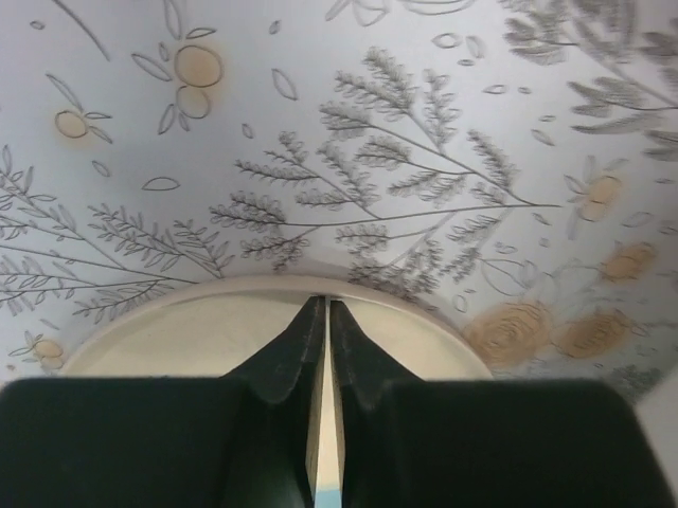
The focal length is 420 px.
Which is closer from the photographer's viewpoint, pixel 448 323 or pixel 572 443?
pixel 572 443

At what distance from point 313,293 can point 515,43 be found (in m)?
0.102

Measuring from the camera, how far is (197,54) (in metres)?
0.113

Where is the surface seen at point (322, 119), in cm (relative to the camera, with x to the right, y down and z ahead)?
(-0.2, -4.2, 12.5)

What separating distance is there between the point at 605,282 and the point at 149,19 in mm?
184

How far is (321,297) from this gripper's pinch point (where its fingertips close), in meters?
0.004

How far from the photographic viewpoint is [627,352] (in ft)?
0.625

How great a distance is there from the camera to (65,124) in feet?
0.396

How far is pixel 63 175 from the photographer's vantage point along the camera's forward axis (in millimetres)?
129

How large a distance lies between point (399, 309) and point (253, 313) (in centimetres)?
5.6

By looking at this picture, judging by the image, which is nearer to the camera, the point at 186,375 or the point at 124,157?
the point at 124,157

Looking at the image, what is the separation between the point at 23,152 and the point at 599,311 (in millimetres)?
220

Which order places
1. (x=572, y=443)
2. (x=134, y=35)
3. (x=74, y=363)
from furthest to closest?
(x=74, y=363)
(x=134, y=35)
(x=572, y=443)

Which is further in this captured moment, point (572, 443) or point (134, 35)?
point (134, 35)

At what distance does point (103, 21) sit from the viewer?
107mm

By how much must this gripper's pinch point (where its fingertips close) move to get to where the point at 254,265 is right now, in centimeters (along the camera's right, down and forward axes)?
(-2.6, -1.5, 0.2)

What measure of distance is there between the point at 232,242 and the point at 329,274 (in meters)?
0.037

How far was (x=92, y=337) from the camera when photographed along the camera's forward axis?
165mm

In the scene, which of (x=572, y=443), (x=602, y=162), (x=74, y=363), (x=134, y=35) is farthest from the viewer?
(x=74, y=363)

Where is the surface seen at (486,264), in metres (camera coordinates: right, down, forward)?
(0.059, 0.002, 0.158)

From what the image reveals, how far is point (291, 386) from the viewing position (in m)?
0.070

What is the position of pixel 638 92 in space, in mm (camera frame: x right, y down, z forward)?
(94, -51, 126)

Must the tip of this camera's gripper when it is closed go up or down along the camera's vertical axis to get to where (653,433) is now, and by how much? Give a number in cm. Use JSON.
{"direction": "down", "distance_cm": 5.1}

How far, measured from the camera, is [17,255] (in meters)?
0.143

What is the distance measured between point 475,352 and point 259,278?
9.5 cm

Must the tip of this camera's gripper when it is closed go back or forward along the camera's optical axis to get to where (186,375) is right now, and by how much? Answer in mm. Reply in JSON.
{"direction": "forward", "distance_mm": 27}

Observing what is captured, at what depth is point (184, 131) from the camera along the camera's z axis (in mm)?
124
